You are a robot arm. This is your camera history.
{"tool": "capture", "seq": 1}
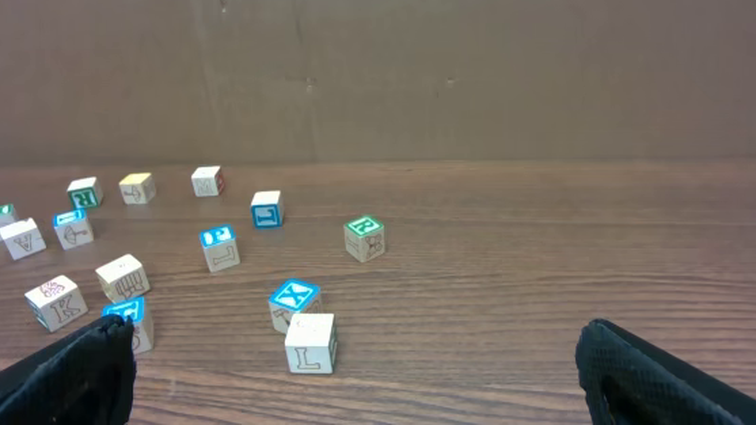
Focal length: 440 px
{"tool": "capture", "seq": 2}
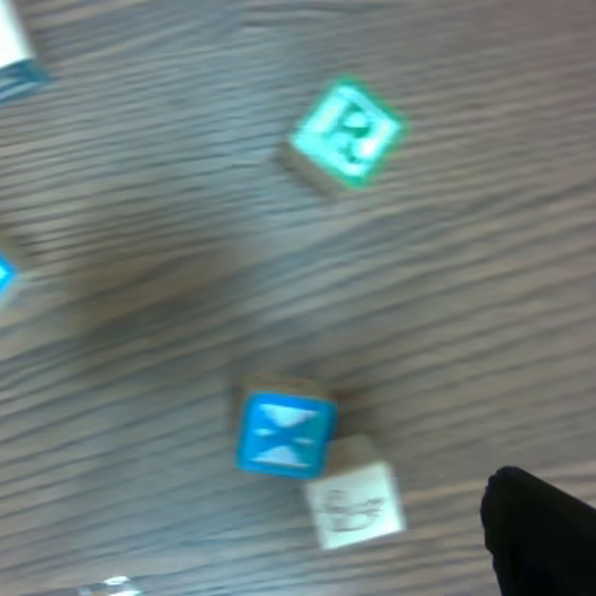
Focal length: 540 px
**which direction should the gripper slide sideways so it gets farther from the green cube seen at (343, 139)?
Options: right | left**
left

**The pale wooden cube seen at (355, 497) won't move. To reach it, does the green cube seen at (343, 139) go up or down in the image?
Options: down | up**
down

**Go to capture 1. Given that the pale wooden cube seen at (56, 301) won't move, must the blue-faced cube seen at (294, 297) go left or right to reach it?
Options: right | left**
left

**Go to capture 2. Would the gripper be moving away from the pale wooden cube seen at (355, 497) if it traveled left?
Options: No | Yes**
Yes

